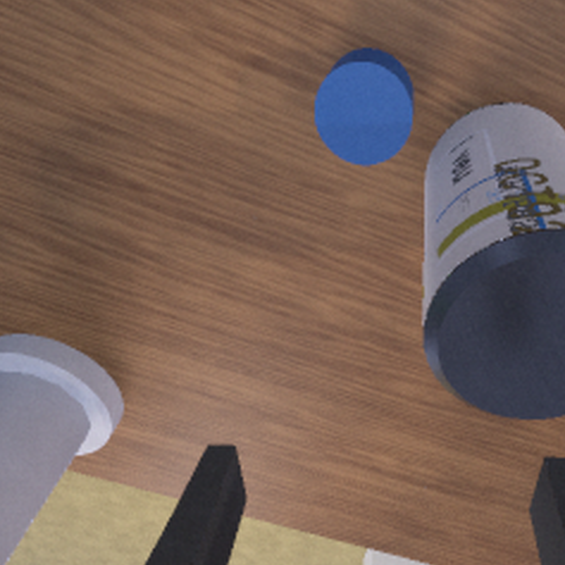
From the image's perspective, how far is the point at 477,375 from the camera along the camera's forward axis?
14.3 cm

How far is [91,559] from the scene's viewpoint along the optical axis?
1.843 m

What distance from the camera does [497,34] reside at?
0.206m

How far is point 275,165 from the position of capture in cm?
25.8

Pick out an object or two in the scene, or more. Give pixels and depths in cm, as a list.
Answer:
- cap (365,106): 20.8 cm
- can (530,272): 12.3 cm

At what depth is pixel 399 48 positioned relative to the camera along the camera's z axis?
21.9 cm

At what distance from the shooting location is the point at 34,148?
0.933ft
